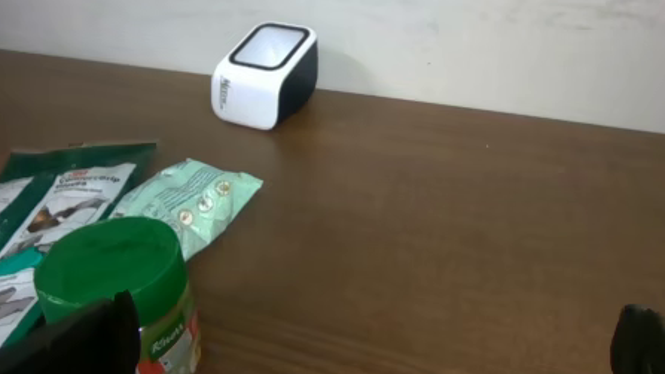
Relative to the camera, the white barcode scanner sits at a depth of 52.7 cm.
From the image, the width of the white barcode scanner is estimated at 12.5 cm.
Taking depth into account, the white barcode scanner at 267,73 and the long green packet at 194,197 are 21.2 cm apart.
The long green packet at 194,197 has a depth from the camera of 35.2 cm.
